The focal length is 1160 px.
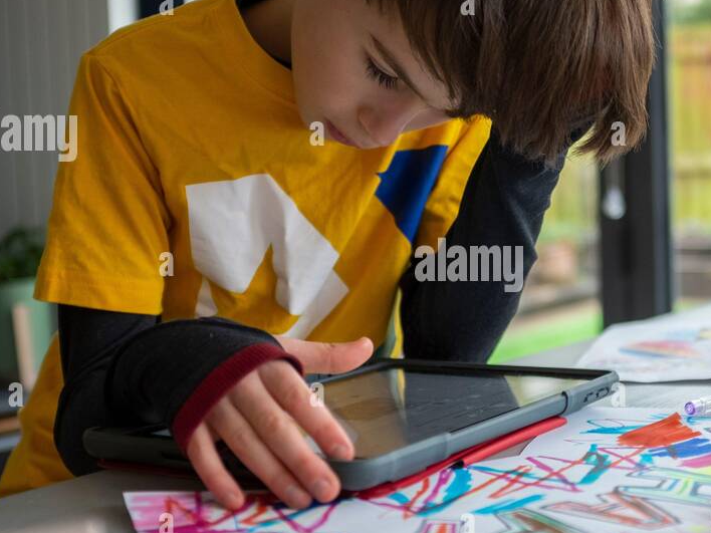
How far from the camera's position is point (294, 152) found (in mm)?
895

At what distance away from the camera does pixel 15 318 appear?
2365 millimetres

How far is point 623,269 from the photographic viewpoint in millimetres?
2051

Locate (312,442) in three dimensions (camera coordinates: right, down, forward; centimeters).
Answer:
(-2, 8, 54)

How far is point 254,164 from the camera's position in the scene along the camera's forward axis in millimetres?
887

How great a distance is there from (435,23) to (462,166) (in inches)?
11.8

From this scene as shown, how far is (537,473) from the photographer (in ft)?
1.82

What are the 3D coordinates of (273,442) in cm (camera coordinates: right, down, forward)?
(-4, 8, 52)

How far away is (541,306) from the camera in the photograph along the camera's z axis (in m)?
2.86

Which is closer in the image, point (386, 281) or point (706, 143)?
point (386, 281)

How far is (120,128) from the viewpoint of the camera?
0.86 meters

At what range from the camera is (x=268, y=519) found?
503 mm

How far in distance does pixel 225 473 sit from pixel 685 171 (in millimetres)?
2791

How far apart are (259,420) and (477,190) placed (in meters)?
0.45

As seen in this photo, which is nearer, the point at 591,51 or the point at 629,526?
the point at 629,526

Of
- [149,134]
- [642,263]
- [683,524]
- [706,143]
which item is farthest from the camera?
[706,143]

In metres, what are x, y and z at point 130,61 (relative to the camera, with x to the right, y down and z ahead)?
(-0.16, -0.15, 0.89)

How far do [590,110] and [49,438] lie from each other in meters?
0.47

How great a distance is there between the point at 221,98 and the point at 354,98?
0.14m

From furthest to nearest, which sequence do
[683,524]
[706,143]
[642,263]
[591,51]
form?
[706,143]
[642,263]
[591,51]
[683,524]

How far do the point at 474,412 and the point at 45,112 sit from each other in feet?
7.27

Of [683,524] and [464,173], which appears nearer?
[683,524]

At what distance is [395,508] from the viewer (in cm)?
51
